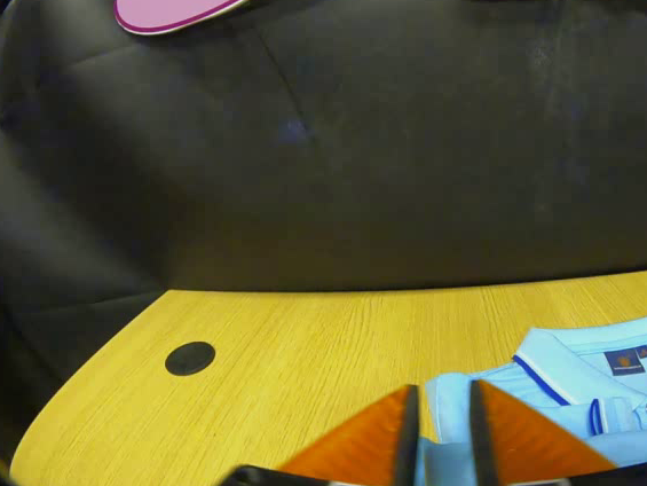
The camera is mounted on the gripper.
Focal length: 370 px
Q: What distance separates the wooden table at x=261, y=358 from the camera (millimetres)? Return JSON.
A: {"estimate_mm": 311}
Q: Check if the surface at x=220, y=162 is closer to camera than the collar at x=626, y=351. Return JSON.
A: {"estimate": false}
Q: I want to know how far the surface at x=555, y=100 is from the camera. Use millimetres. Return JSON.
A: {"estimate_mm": 249}
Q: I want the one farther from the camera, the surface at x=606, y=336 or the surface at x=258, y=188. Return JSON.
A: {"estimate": "surface at x=258, y=188"}
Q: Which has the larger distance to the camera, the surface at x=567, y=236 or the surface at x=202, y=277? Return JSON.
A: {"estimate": "surface at x=202, y=277"}
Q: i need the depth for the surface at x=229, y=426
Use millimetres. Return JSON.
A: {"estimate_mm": 235}
